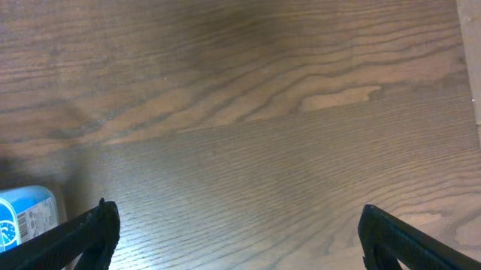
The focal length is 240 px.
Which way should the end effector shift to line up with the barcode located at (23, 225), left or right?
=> Left.
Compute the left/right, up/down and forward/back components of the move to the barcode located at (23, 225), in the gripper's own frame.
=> Left 0.174 m, down 0.077 m, forward 0.074 m.
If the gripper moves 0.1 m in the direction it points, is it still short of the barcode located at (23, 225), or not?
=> No.
